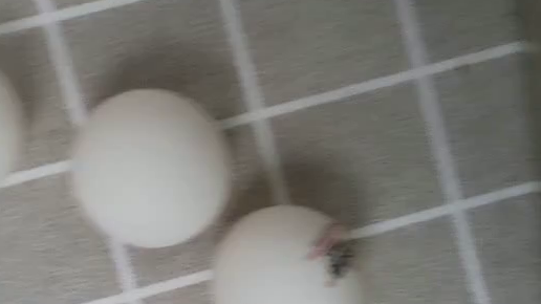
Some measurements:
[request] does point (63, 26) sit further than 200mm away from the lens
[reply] yes
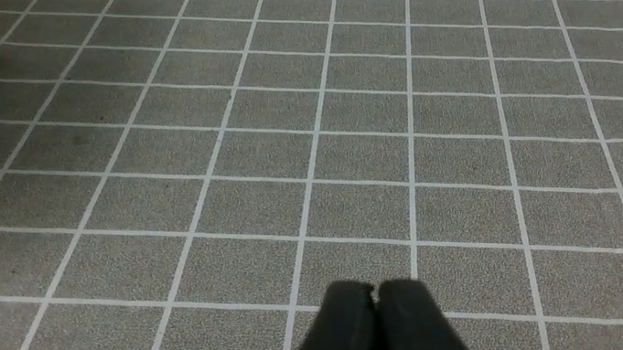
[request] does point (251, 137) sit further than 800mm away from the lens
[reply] no
